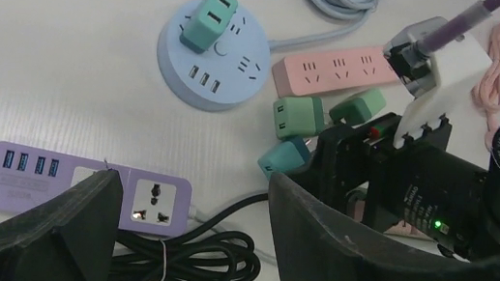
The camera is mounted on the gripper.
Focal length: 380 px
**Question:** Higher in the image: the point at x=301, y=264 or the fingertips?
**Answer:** The fingertips

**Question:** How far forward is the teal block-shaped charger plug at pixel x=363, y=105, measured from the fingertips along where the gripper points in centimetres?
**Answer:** About 19.6 cm

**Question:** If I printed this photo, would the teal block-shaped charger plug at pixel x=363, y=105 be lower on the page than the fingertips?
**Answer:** No

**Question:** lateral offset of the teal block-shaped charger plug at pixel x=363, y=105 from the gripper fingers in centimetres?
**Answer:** 16.9 cm to the right

